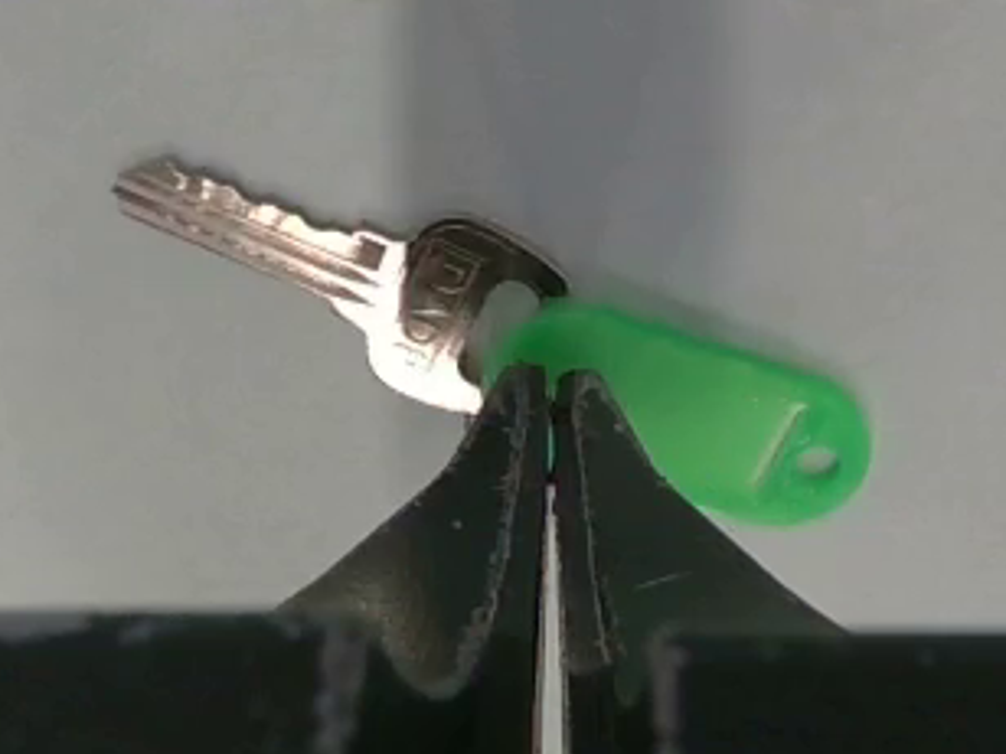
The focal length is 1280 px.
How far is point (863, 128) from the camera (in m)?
0.140
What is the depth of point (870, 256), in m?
0.147
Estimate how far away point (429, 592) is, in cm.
8.4
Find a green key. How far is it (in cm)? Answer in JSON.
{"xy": [756, 439], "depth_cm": 15.4}
